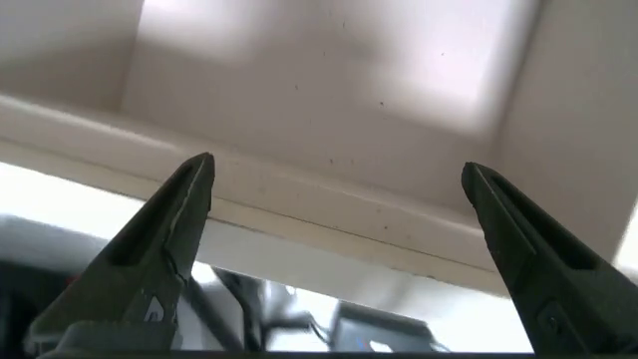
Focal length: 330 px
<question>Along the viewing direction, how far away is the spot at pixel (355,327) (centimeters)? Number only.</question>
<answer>65.9</answer>
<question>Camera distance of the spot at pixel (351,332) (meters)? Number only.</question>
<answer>0.661</answer>
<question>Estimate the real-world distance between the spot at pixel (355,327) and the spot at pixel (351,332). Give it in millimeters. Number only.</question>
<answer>14</answer>
